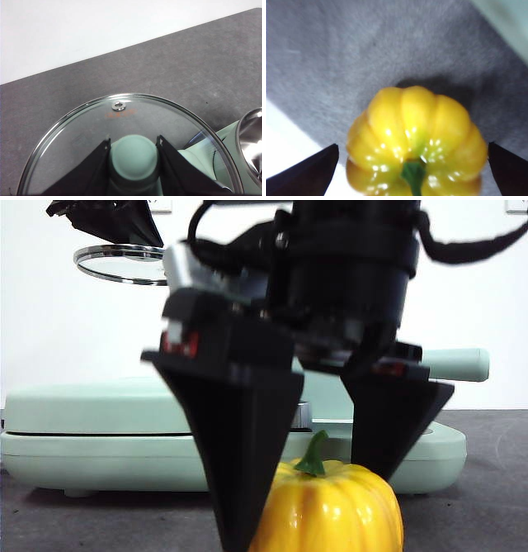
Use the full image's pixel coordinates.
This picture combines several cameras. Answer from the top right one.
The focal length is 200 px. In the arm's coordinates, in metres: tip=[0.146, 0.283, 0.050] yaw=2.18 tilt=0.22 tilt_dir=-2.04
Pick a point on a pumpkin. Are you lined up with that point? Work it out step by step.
Pumpkin: at (416, 144)
Going straight down, the gripper lands at: (414, 150)
Gap right in the picture ≈ 0.003 m
Gap up in the picture ≈ 0.014 m
Picture right, in the arm's axes = (cos(yaw), sin(yaw)) = (cos(2.18), sin(2.18)) = (-0.572, 0.820)
Picture up, in the arm's axes = (-sin(yaw), cos(yaw)) = (-0.820, -0.572)
Move = gap right × picture right + gap up × picture up = 0.003 × (-0.572, 0.820) + 0.014 × (-0.820, -0.572) = (-0.013, -0.006) m
Goal = tip + move = (0.146, 0.283) + (-0.013, -0.006) = (0.133, 0.277) m
Distance to move = √((-0.013)² + (-0.006)²) = 0.014 m
Lined up (within 0.02 m)? 0.014 < 0.02, so yes
